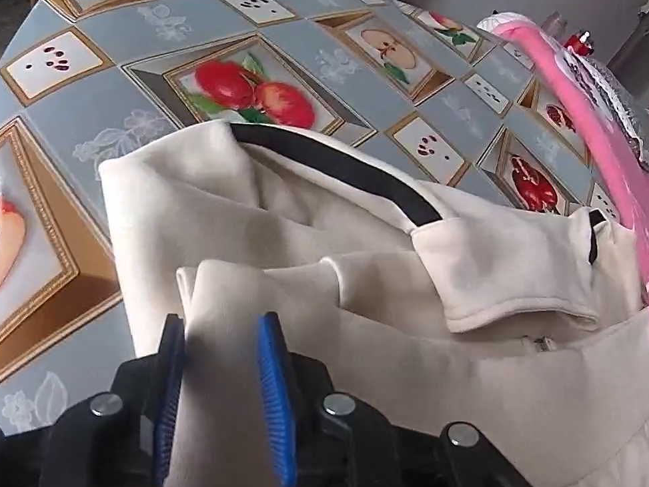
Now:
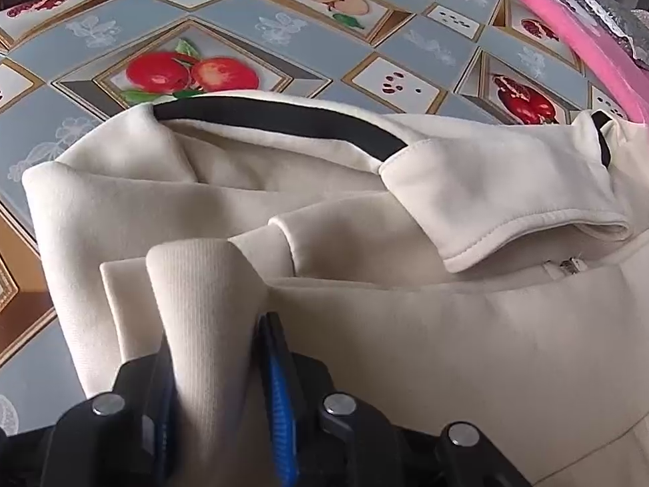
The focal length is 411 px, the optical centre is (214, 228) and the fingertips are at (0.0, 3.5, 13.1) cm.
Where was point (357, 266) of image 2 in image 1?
[380, 308]
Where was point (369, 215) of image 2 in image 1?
[397, 270]
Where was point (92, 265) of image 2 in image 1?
[169, 269]
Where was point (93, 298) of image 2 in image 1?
[165, 299]
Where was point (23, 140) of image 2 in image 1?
[89, 119]
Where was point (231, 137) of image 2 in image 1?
[296, 172]
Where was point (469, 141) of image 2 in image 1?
[488, 224]
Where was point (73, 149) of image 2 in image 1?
[150, 147]
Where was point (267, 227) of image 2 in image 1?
[320, 264]
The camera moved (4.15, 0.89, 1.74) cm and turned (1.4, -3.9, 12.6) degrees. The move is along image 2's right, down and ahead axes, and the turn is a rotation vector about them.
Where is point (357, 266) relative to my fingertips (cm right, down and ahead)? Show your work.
Same point in image 1: (380, 308)
Lens distortion: too large to triangulate
Depth by eye ≈ 15.2 cm
Right of the camera ≈ 5.5 cm
Down from the camera ≈ 1.5 cm
From the fingertips = (right, down, depth) - fingertips = (5.5, 1.5, 15.2) - (0.0, 3.5, 13.1) = (5.5, -2.0, 2.1) cm
If I closed now, would that point be between the fingertips? no
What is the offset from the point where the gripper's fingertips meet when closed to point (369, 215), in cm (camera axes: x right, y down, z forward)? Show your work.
Same point in image 1: (397, 270)
Lens distortion: too large to triangulate
Depth by eye ≈ 16.0 cm
Right of the camera ≈ 6.3 cm
Down from the camera ≈ -0.5 cm
From the fingertips = (right, down, depth) - fingertips = (6.3, -0.5, 16.0) - (0.0, 3.5, 13.1) = (6.3, -4.0, 2.9) cm
If I closed now, would that point be between the fingertips? no
